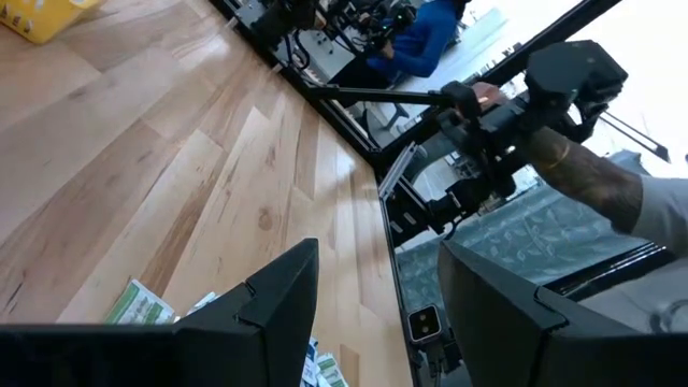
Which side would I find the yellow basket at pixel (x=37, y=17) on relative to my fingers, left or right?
Left

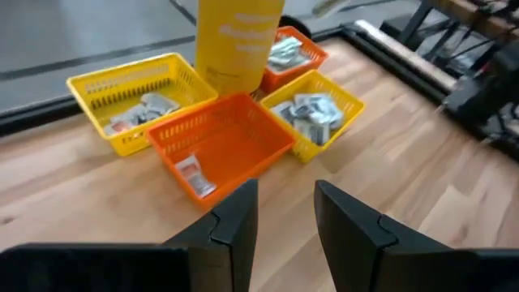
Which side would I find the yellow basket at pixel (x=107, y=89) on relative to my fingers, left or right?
Left

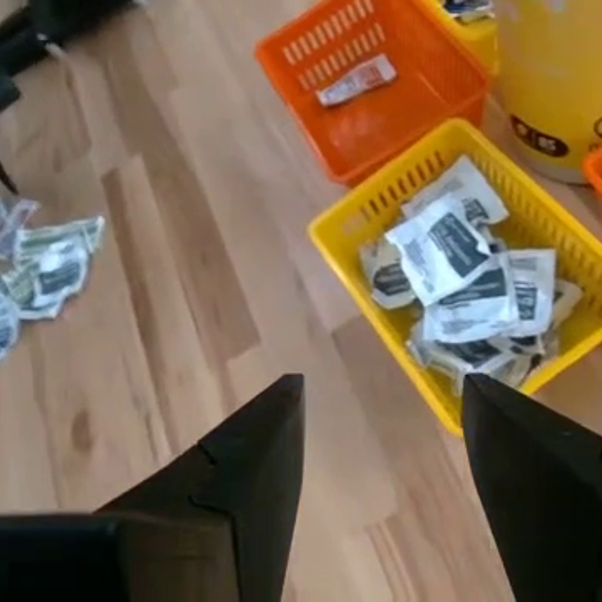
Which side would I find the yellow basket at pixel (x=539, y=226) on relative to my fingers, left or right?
Right

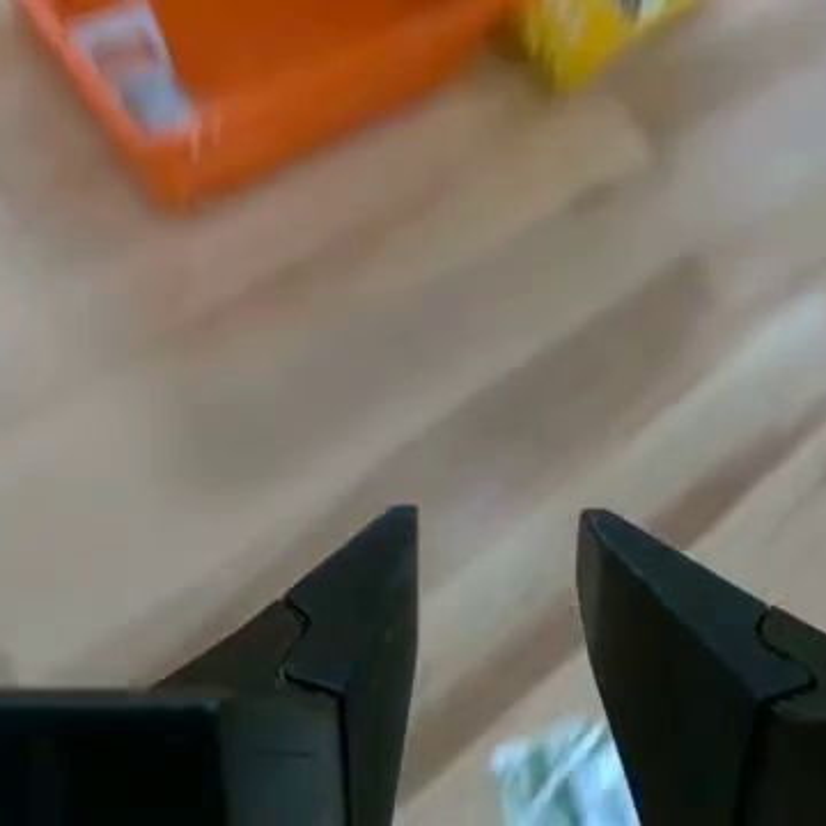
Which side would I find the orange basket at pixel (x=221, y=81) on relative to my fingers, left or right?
Left

